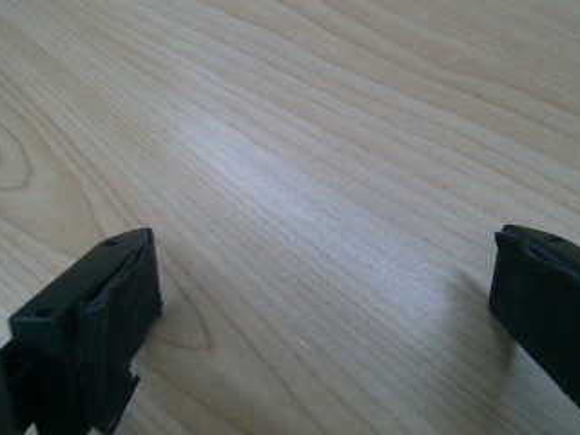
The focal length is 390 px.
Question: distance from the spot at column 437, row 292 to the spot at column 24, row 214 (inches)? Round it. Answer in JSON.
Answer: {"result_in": 5}

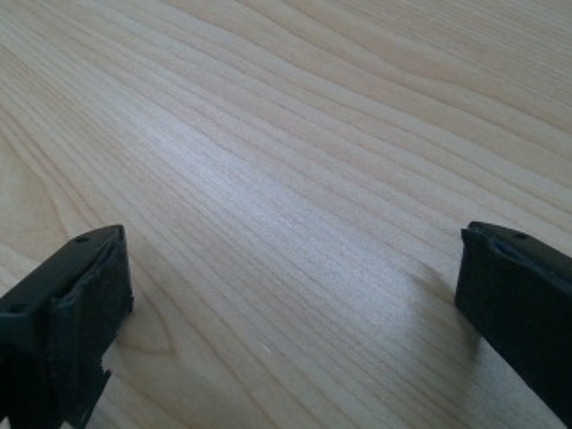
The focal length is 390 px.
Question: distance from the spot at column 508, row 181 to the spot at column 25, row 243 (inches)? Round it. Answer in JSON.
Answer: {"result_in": 6}

